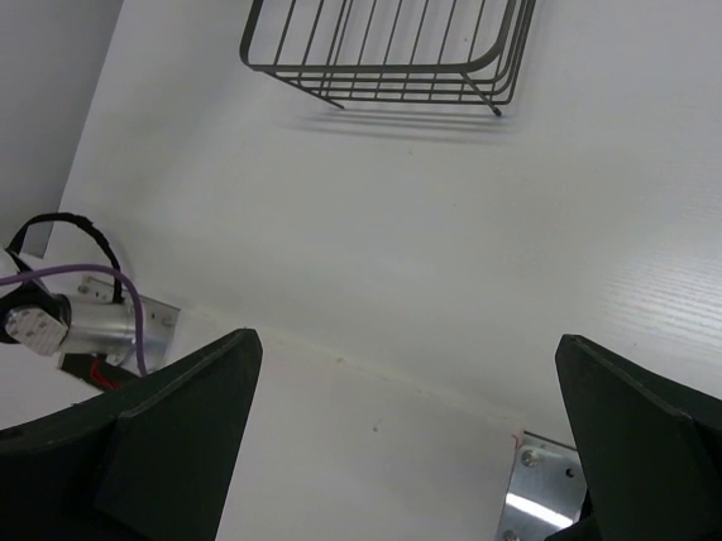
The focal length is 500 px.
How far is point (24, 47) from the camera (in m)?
0.757
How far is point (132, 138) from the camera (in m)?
0.680
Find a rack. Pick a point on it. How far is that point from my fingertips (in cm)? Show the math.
Where the fingertips would meet: pixel (404, 342), depth ≈ 14.9 cm
Rack: pixel (361, 30), depth ≈ 52.4 cm
Ahead = object depth - fingertip depth = 52.4 - 14.9 = 37.5 cm
Right of the fingertips ≈ -5.3 cm
Down from the fingertips ≈ -27.5 cm
Distance = sqrt(ahead^2 + right^2 + down^2) = sqrt(37.5^2 + (-5.3)^2 + (-27.5)^2) = 46.8 cm
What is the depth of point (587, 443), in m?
0.123
